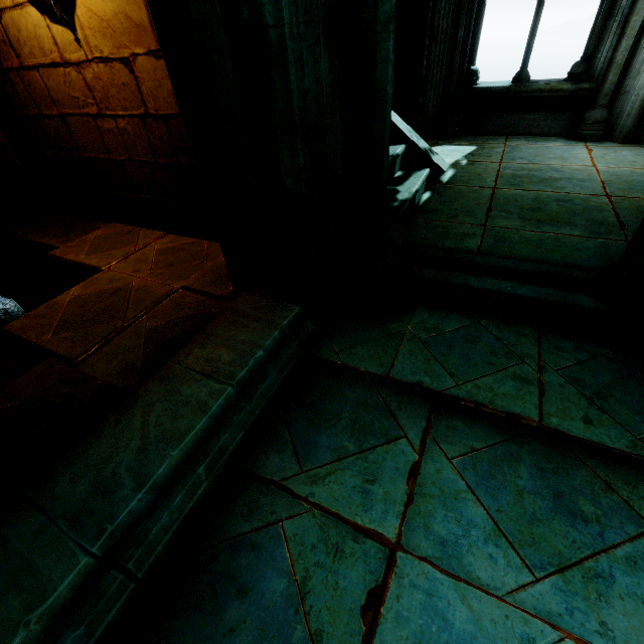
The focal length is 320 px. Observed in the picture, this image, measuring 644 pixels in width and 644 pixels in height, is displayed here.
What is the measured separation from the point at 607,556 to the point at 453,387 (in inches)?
34.0

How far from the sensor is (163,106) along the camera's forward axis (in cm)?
261

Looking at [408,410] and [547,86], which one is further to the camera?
[547,86]

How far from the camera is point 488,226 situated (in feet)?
10.1

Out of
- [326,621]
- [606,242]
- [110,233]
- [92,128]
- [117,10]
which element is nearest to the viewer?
[326,621]

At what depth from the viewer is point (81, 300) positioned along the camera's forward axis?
266cm

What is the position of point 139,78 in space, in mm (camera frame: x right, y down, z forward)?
(-1453, -1934, 2562)

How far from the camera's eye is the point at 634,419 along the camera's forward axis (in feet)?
5.32

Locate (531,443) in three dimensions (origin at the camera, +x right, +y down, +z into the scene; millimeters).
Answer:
(1044, 603, 1602)

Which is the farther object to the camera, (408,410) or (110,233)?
(110,233)

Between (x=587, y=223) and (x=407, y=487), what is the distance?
10.00 ft

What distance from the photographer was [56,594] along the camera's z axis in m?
1.09

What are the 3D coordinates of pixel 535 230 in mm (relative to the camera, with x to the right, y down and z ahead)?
(1953, -832, 2941)

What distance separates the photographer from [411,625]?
1.12 meters

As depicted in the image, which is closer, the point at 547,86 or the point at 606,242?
the point at 606,242

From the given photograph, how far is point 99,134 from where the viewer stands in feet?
10.3

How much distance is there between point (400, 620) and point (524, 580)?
0.50 m

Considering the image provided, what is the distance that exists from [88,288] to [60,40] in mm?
2034

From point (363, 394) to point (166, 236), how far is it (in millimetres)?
2902

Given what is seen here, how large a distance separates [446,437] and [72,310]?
285 cm

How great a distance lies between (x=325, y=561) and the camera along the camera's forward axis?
1.29 meters

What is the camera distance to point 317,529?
1.38m

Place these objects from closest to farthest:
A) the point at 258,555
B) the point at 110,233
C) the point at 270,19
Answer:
1. the point at 258,555
2. the point at 270,19
3. the point at 110,233
